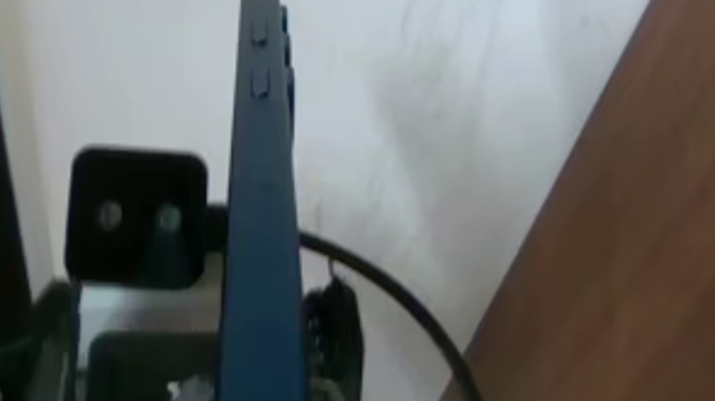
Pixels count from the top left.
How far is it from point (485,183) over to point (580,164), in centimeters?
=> ~6.8 cm
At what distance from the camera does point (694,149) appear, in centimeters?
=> ~45.4 cm
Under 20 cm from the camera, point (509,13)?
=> no
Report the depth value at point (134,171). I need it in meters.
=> ~0.248 m
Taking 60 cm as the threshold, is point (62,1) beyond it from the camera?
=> no
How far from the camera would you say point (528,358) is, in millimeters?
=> ~649 mm
